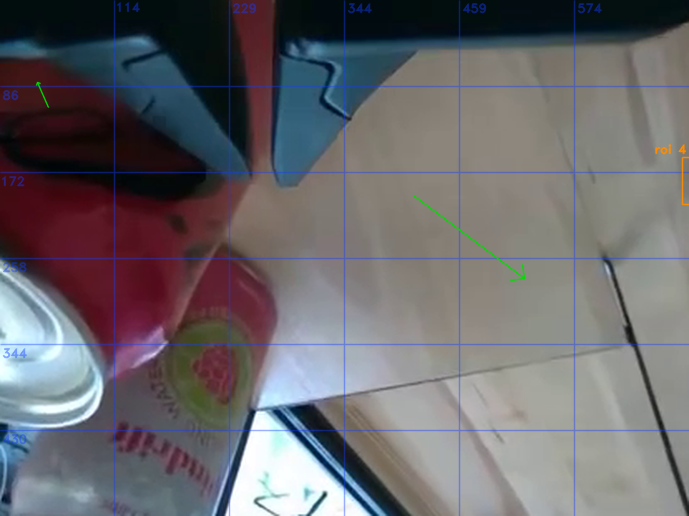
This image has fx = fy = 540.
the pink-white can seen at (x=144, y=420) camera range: 17cm.
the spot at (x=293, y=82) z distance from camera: 6cm.
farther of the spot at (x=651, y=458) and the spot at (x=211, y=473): The spot at (x=651, y=458).
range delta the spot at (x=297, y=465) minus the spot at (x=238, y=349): 207cm.
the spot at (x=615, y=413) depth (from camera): 34cm.
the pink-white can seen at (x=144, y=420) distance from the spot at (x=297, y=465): 227cm.
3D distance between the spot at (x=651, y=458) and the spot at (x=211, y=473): 31cm.
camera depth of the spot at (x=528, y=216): 20cm.
